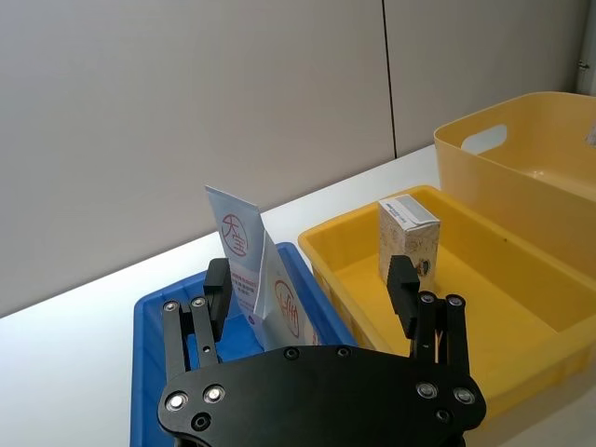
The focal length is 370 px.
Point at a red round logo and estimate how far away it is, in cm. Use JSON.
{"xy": [233, 230], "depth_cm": 28.4}
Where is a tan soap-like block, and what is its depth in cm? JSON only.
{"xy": [408, 230], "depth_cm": 32.2}
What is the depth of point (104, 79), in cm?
44.2
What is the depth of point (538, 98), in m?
0.482
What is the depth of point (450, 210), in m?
0.402
